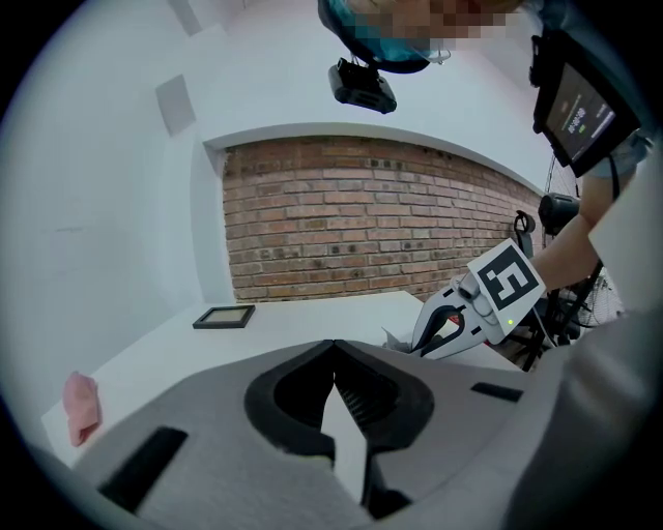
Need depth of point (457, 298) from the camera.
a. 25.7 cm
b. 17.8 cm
b

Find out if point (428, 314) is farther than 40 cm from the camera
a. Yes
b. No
b

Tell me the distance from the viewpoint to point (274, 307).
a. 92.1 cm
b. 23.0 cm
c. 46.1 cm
c

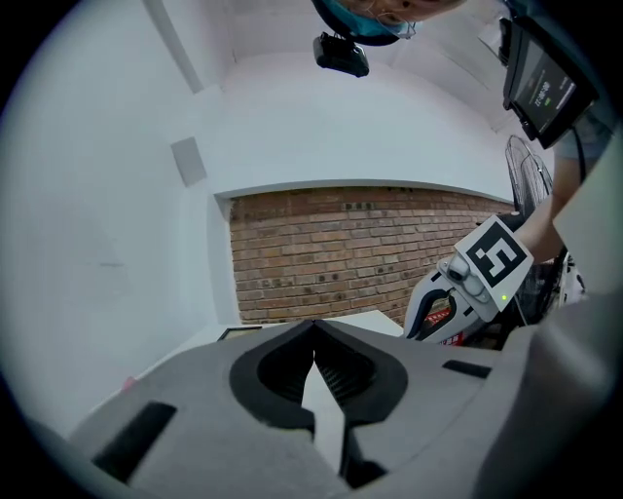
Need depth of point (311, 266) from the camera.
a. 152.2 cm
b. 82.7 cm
b

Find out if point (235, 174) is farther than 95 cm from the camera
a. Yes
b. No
b

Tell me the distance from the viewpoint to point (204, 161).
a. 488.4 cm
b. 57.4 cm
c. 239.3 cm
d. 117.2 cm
b

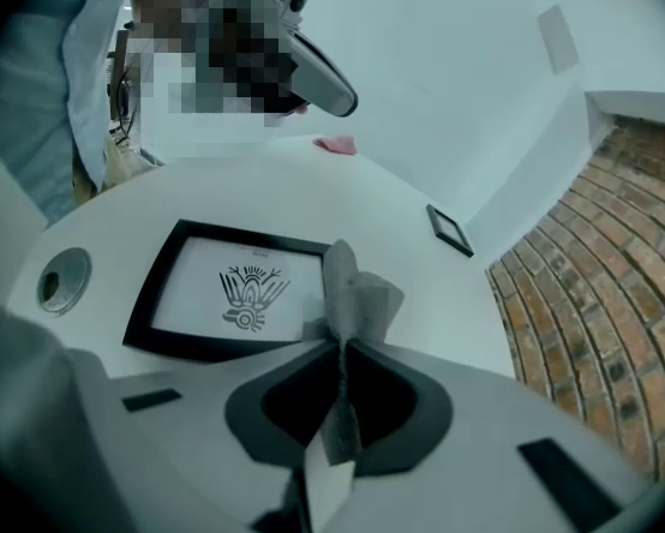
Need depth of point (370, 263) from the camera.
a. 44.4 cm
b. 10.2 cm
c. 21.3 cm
c

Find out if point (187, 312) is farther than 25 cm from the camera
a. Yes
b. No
b

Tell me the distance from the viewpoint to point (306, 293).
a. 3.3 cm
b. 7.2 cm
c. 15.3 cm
c

